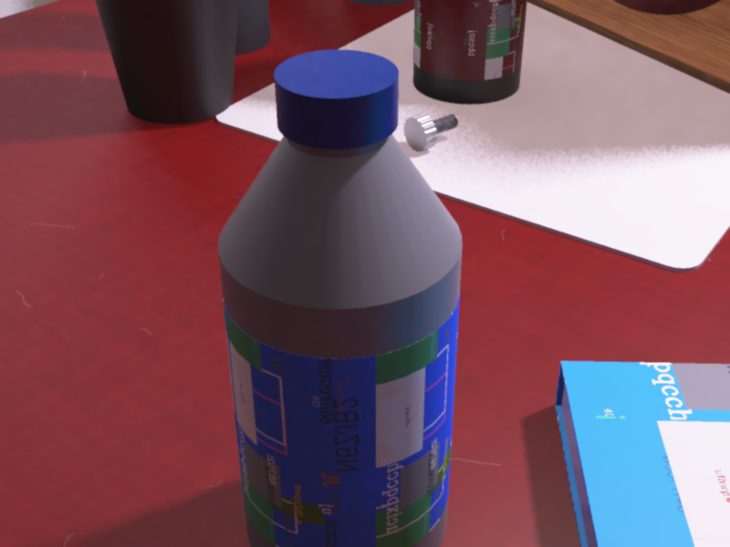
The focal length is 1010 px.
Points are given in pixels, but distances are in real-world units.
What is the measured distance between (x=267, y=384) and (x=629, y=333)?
0.648 ft

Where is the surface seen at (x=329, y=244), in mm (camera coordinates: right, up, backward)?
(-8, 7, -241)

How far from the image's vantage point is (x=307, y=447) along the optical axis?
0.27 metres

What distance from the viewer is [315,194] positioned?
24.2 cm

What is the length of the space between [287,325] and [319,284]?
1.4 cm

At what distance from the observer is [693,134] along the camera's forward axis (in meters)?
0.56

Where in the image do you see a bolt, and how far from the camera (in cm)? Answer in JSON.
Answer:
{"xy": [426, 129], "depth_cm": 52.8}

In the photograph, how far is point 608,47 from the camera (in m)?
0.66

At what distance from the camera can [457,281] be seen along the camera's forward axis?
264 millimetres

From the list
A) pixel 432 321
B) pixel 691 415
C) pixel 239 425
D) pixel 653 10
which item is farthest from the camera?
pixel 653 10

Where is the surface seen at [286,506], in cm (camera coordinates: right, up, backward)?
(-2.2, -6.6, -28.5)

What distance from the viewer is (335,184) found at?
0.24 m

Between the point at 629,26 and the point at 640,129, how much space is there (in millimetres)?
146

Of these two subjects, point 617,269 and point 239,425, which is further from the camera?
point 617,269

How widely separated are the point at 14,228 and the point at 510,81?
290mm

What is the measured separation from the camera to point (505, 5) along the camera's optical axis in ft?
1.84

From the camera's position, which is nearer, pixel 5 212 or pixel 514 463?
pixel 514 463

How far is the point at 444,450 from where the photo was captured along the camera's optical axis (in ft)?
0.96
